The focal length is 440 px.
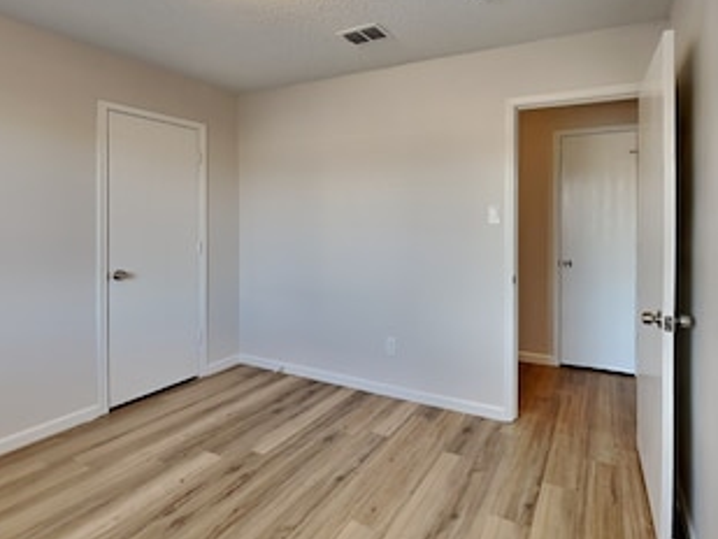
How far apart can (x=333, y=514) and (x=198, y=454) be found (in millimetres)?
904

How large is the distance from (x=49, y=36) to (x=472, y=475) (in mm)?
3184

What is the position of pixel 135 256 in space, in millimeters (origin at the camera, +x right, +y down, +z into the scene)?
(-1334, -111, 3187)

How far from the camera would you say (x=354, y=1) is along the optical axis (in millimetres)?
2027

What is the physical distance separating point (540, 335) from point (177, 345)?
2.72 m

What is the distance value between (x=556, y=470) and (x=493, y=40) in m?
2.28

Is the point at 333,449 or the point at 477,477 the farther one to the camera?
the point at 333,449

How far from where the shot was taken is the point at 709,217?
1.19 meters

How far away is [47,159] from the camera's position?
2.76 meters

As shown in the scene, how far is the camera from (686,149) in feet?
4.94

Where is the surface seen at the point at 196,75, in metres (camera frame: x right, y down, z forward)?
(-1.05, -1.38, 3.29)

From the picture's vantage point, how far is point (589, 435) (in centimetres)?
229

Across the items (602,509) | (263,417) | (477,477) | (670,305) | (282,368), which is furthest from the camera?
(282,368)

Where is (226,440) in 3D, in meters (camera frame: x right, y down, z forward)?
(-0.63, 0.90, 2.64)

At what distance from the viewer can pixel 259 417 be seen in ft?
9.47

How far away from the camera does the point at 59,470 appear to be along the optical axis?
251cm

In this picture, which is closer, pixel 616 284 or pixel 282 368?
pixel 616 284

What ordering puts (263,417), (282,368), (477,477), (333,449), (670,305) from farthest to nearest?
(282,368), (263,417), (333,449), (477,477), (670,305)

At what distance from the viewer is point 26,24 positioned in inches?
103

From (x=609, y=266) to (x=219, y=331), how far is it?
3.07 metres

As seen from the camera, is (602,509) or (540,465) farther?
(540,465)

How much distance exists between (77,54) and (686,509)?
12.3 feet

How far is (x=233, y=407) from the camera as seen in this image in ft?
10.0
